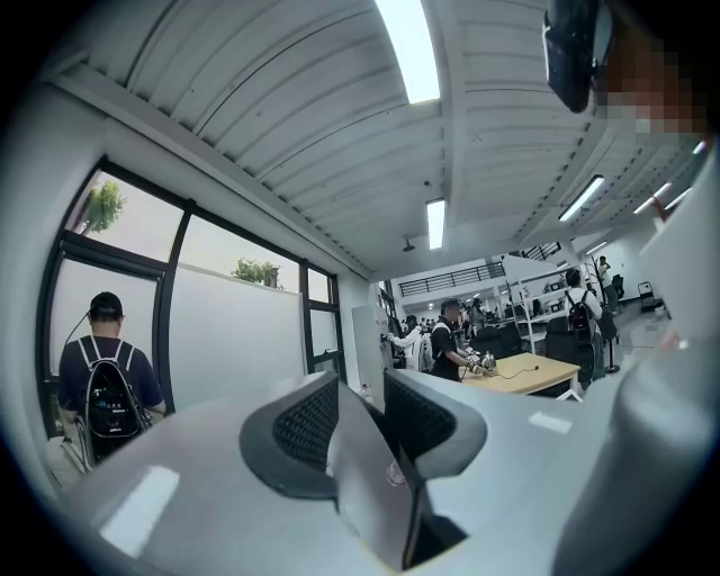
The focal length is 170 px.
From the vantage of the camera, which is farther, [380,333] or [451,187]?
[380,333]

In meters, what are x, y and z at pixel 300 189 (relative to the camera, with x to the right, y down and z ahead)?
(-0.618, -1.075, 1.636)

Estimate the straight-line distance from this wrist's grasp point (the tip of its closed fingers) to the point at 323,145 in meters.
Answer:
1.70

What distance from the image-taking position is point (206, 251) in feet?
4.08

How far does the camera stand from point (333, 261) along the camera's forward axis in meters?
2.91

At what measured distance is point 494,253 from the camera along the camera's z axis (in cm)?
326.4

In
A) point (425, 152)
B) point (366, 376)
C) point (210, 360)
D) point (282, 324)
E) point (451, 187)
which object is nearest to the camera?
point (210, 360)

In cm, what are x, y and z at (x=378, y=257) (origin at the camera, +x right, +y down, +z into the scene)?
(43.8, -67.8, 357.9)

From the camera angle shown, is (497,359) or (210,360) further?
(497,359)

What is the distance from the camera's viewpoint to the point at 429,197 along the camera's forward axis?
1934mm

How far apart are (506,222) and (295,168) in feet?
11.60

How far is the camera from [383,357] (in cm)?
283.8

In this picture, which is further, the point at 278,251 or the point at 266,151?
the point at 278,251

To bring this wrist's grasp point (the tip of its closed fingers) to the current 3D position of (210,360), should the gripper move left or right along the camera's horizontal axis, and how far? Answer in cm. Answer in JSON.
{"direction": "left", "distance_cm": 123.5}

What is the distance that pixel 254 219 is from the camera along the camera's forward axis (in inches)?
62.00

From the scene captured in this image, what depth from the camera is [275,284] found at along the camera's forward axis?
2.02 meters

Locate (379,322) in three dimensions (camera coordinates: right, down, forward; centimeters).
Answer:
(40.0, 62.6, 309.1)

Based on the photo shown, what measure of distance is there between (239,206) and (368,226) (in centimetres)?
173.1

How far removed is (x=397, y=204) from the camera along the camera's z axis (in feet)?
6.70

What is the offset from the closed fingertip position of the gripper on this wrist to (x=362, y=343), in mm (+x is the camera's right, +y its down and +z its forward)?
(74, 907, 2759)

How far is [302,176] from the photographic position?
57.76 inches

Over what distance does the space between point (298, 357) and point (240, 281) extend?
3.915 feet

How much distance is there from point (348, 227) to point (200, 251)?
1.88 meters

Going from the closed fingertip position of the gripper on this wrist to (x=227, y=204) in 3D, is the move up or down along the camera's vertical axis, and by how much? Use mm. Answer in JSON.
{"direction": "up", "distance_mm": 850}

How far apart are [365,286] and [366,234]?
5.559 feet

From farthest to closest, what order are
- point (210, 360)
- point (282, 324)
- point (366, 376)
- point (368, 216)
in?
point (366, 376)
point (368, 216)
point (282, 324)
point (210, 360)

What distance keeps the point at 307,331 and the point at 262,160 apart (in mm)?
2084
